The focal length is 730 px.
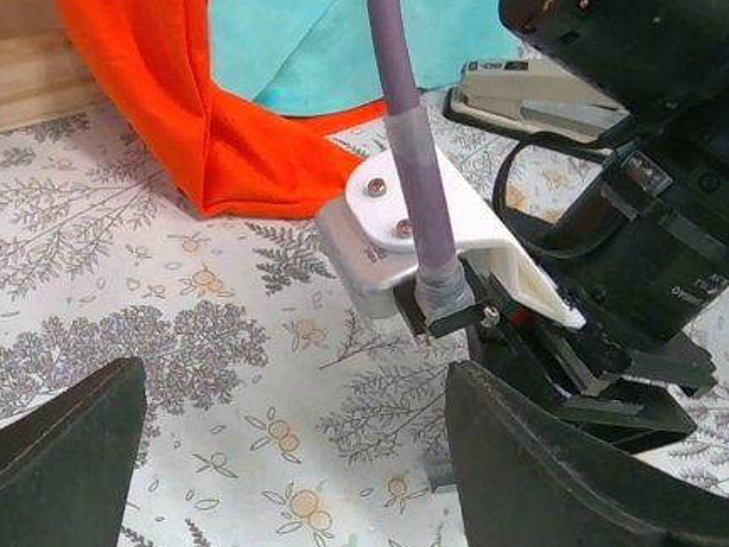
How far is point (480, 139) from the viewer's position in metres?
0.515

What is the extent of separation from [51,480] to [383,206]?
0.137 m

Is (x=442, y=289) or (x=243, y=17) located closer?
(x=442, y=289)

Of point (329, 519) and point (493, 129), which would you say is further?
point (493, 129)

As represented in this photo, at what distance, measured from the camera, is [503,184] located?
444 mm

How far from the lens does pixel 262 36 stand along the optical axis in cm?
46.1

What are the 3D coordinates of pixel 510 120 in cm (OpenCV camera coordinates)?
(10.2, -10.7, 52.1)

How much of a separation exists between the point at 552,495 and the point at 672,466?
1.016ft

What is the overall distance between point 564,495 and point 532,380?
150 millimetres

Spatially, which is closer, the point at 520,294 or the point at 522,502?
the point at 522,502

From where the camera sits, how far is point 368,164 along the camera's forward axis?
0.224m

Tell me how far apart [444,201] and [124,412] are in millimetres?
88

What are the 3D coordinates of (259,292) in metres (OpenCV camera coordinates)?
(-0.056, 0.010, 0.379)

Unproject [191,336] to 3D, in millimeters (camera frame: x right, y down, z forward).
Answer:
(-85, 31, 351)

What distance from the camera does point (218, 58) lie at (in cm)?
44.3

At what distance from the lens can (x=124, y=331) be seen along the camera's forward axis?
0.344m

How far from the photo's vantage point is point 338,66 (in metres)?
0.497

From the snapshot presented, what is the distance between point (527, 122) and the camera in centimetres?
52.4

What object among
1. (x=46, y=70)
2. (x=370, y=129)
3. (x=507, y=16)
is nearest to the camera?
(x=507, y=16)

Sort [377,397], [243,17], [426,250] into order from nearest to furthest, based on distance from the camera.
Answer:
[426,250] → [377,397] → [243,17]

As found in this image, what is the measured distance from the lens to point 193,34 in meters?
0.357

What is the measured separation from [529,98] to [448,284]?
0.356m

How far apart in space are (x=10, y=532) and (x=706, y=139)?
0.712 feet
